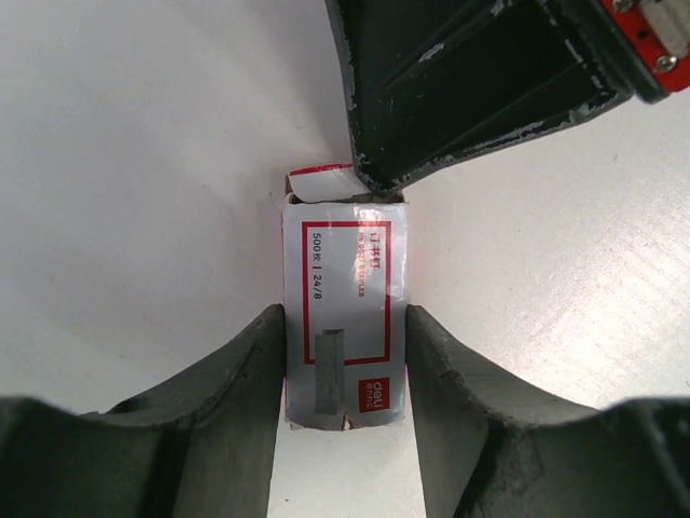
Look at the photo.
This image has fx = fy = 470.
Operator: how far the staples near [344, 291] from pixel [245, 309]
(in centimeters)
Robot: ~4.2 cm
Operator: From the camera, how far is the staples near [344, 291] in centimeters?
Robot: ~13.3 cm
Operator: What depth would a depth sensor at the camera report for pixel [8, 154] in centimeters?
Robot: ~16.1 cm
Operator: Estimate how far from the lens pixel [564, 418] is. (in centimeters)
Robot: ~6.3 cm
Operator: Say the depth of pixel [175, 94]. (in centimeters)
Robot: ~15.2 cm
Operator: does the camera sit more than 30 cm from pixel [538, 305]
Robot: no
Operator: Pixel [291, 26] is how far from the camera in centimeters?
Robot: ~14.5 cm
